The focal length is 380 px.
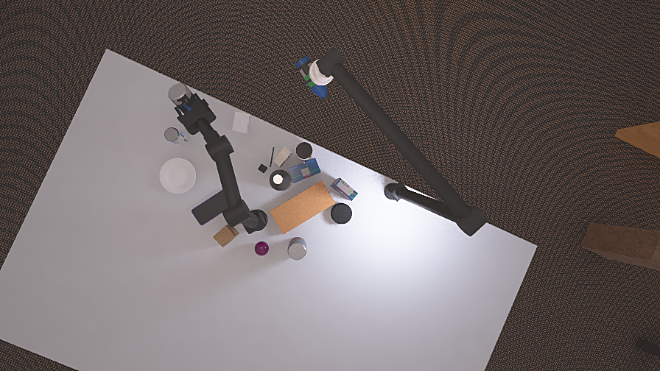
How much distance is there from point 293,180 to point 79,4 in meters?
1.751

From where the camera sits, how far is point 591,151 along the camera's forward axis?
7.706 ft

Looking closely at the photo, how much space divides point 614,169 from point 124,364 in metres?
2.827

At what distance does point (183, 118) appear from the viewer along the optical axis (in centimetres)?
133.0

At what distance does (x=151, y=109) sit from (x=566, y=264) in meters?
2.438

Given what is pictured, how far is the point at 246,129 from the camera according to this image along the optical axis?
1.491 m

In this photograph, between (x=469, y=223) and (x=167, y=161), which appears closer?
(x=469, y=223)

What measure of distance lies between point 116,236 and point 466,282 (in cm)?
142.8

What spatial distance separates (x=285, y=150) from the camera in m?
1.480

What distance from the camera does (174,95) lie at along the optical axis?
4.406 ft

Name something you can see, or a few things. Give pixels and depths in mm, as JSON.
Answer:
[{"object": "bottle", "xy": [280, 180], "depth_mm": 1245}, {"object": "box", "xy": [225, 235], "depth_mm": 1435}, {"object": "phone", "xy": [210, 208], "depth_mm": 1515}]

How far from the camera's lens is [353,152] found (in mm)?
2245

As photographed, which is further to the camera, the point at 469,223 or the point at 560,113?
the point at 560,113

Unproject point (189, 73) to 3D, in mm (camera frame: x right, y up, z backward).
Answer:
(-804, 639, -2183)

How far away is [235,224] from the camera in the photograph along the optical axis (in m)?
1.200

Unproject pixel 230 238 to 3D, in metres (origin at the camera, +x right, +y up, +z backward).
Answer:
(-0.373, -0.199, -1.436)

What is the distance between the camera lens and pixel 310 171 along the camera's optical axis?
147.9cm
